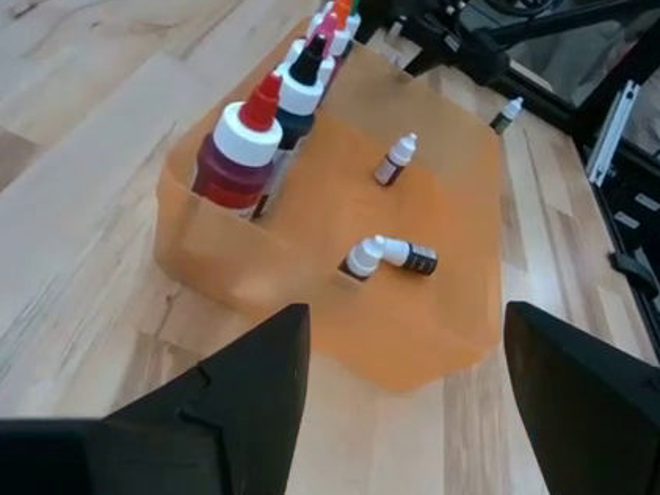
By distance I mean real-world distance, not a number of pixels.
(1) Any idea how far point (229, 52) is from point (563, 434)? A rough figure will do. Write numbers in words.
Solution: forty-four centimetres
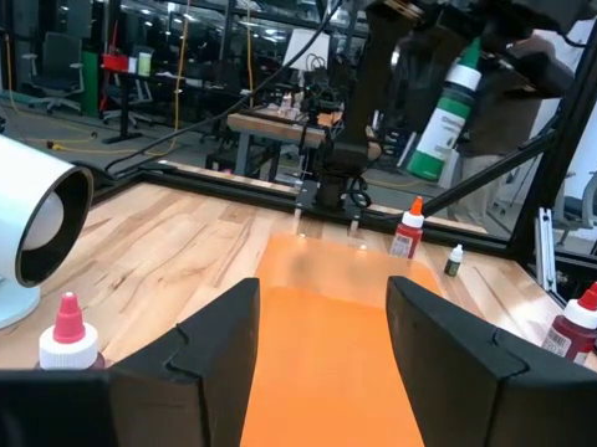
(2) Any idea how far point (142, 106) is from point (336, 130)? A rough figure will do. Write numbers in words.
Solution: four hundred one centimetres
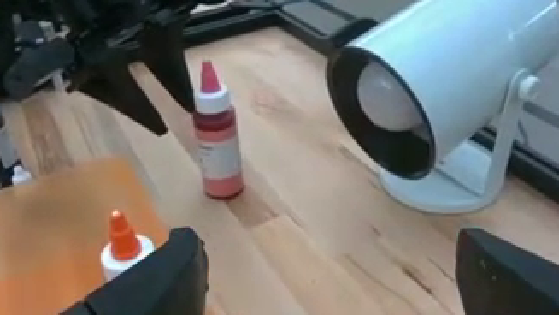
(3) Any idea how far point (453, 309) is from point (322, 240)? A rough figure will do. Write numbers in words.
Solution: eleven centimetres
